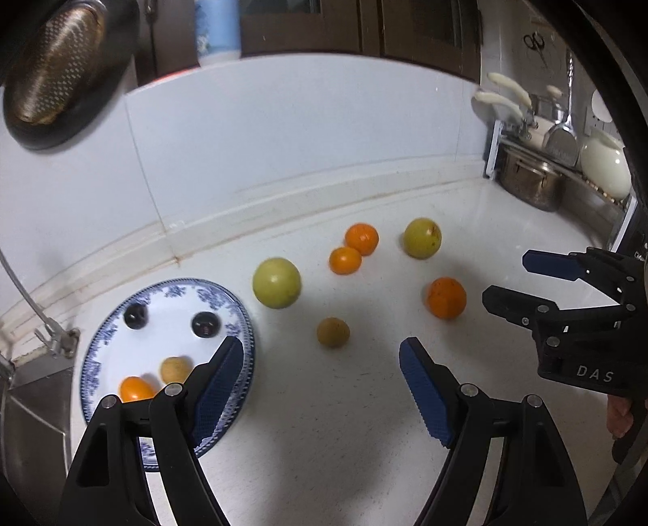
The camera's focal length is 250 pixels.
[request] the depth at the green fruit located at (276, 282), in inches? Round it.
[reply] About 9 in.
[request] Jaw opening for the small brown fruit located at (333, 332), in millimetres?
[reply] About 28 mm.
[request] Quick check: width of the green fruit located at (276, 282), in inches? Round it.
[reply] About 2 in.
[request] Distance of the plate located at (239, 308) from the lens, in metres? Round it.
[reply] About 0.23 m.
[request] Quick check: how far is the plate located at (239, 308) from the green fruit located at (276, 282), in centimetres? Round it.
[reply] About 5 cm.
